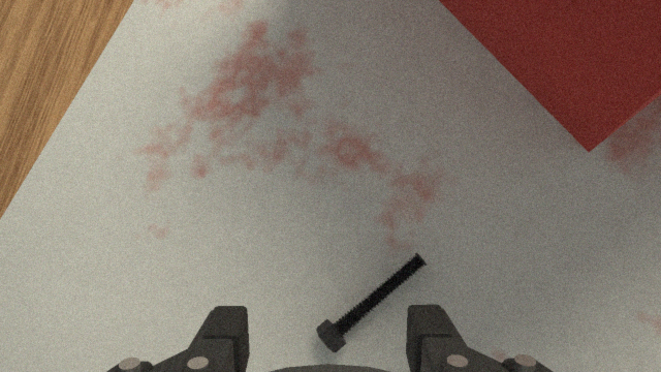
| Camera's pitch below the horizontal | 75 degrees |
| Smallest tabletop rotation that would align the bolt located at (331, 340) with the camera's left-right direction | 39 degrees |
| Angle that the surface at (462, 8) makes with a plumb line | 0 degrees |
